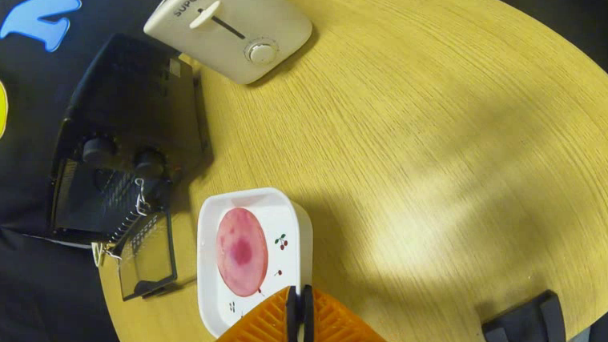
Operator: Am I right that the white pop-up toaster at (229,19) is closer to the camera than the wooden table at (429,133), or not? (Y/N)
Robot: N
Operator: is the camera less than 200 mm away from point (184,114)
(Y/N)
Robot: N
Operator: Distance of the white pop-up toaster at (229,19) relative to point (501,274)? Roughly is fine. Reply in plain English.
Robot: The segment joining point (501,274) and the white pop-up toaster at (229,19) has a length of 340 mm.
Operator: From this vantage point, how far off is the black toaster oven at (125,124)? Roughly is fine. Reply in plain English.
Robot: As far as I can tell, the black toaster oven at (125,124) is 221 mm from the camera.
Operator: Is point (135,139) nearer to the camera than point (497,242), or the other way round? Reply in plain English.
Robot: Between point (497,242) and point (135,139), the one closer to the camera is point (497,242).
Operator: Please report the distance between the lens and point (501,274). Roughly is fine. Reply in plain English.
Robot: From the lens, point (501,274) is about 110 mm away.
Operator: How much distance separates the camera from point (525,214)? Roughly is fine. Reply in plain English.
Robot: Point (525,214) has a depth from the camera of 114 mm.
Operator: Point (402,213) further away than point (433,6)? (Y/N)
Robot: N
